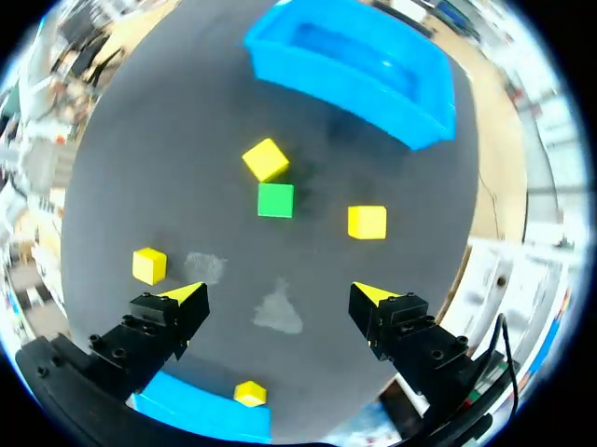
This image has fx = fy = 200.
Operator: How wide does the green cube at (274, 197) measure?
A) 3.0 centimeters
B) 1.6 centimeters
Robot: A)
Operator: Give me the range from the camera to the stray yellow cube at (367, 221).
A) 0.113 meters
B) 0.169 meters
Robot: B)
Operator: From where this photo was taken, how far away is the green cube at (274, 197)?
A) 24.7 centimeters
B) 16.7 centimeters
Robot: B)
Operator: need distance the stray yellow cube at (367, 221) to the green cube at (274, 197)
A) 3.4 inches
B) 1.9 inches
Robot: A)
